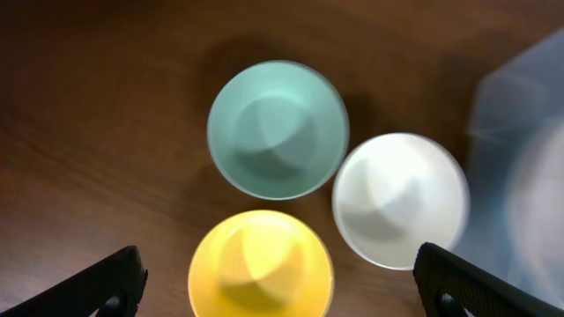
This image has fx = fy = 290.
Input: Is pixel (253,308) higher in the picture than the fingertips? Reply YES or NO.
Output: NO.
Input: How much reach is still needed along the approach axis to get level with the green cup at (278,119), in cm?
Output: Approximately 21.0 centimetres.
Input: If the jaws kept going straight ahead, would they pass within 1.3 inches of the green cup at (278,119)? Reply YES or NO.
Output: YES.
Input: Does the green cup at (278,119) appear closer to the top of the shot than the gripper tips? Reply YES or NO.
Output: YES.
